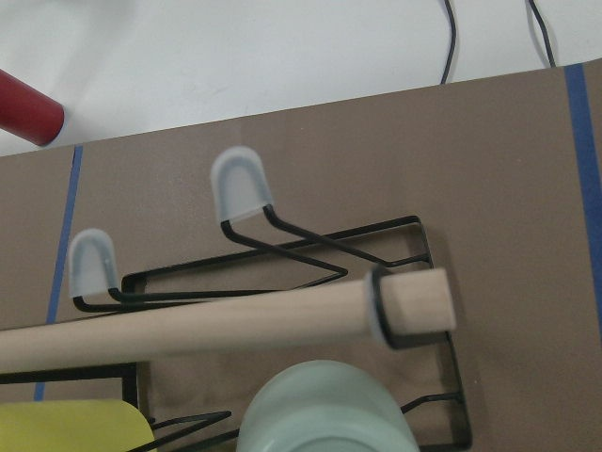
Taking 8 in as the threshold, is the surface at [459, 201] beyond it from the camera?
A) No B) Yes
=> B)
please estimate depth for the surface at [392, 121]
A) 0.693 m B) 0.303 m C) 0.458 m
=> B)
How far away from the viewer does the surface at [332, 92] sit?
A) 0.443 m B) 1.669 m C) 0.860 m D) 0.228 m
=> A)
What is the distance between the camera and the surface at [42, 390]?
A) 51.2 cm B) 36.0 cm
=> B)
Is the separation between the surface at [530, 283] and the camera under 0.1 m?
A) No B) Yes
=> A)
